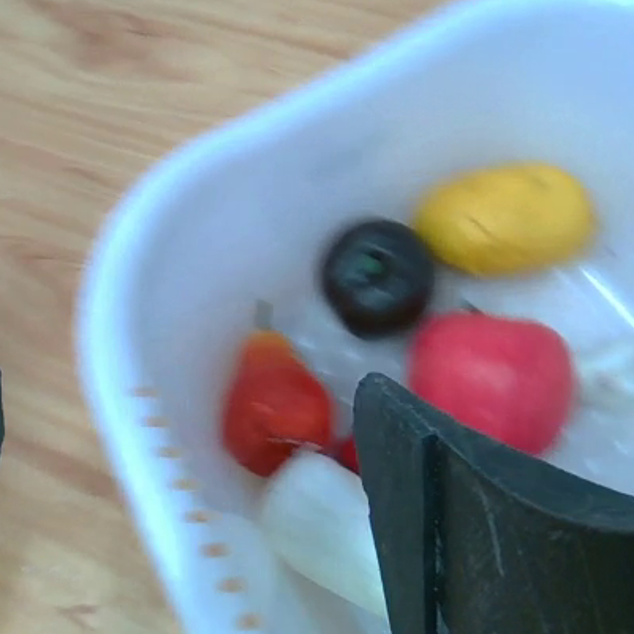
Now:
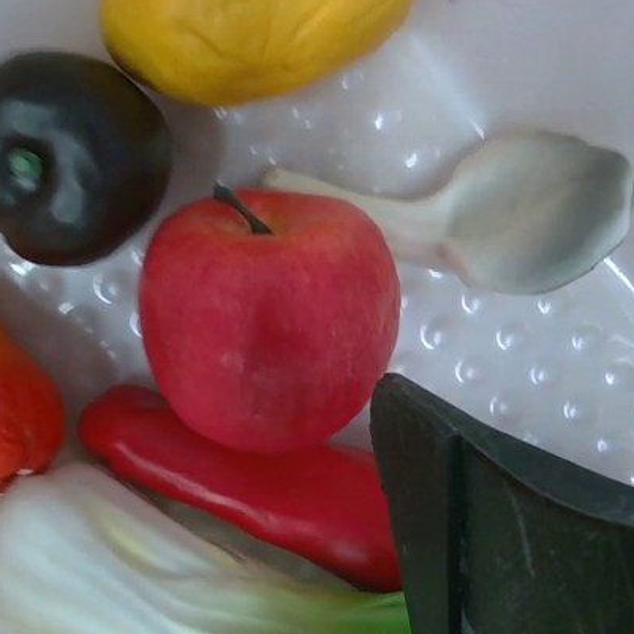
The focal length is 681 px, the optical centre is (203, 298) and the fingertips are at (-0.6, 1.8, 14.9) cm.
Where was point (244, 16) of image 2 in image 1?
[506, 220]
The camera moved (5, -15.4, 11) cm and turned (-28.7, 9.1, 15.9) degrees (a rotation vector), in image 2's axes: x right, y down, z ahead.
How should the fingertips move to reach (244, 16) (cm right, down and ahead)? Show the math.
Same point in image 1: (506, 220)
Lens distortion: small
With the camera's turn undone = (506, 220) rotated by (28.7, -9.1, -15.9) degrees = (348, -250)
Parallax in y = -250 - 16 = -266 px
Pixels from centre = -250 - 298 = -548 px
Depth = (focal length * move down - pixels from centre * move ahead) / parallax = (681 * (-15.4) - (-548) * 11) / (-266) = (-10487.4 - (-6028)) / (-266) = -4459.4 / (-266) = 16.8 cm
Right of the camera = (x - centre x) * depth / focal length = (244 - 203) * 16.8 / 681 = 1.0 cm
Down from the camera = (y - centre y) * depth / focal length = (16 - 298) * 16.8 / 681 = -7.0 cm
Offset = (right, down, depth) - fingertips = (1.0, -7.0, 16.8) - (-0.6, 1.8, 14.9) = (1.6, -8.8, 1.9) cm
Is that point where the fingertips would close? no
